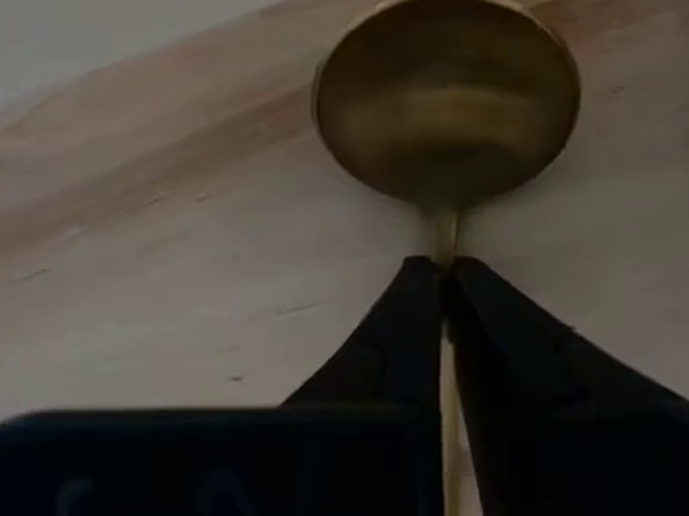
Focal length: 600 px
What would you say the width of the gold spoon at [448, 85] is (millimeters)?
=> Best guess: 35 mm.
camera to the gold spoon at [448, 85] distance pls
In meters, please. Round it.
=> The camera is 0.09 m from the gold spoon at [448, 85].
